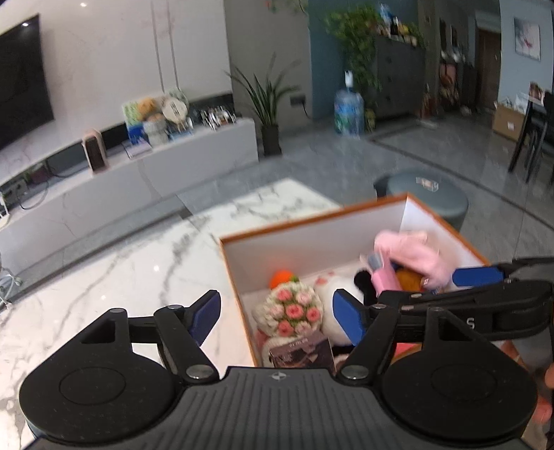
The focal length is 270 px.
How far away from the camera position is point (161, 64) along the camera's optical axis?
1.30m

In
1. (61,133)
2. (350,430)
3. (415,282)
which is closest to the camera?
(350,430)

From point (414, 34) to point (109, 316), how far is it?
346.8 centimetres

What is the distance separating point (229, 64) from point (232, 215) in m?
1.51

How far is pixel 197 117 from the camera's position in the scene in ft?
5.34

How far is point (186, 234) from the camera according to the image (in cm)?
52.0

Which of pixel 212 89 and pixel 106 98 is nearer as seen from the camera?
pixel 106 98

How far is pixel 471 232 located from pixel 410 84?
7.120ft

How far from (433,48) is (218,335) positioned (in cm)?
469.7

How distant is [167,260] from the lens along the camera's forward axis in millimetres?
459

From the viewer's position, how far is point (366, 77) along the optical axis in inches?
80.76

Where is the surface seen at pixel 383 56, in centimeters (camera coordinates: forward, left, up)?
(196.2, -99.1, 158.3)

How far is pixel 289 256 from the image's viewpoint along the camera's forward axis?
0.36 metres

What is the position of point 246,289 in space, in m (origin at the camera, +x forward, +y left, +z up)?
(0.376, 0.044, -0.094)

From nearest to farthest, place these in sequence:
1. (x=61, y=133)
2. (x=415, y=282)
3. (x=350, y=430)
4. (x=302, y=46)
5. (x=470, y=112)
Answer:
1. (x=350, y=430)
2. (x=415, y=282)
3. (x=61, y=133)
4. (x=302, y=46)
5. (x=470, y=112)

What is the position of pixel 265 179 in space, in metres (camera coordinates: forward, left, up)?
(1.582, 0.072, 0.276)

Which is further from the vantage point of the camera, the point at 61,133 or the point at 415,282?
the point at 61,133

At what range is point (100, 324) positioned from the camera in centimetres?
7.4

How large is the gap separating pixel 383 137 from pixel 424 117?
4.420 ft

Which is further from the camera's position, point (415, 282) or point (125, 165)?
point (125, 165)

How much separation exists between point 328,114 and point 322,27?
864mm

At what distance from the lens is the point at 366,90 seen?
2147mm

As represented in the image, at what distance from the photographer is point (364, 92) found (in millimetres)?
2165
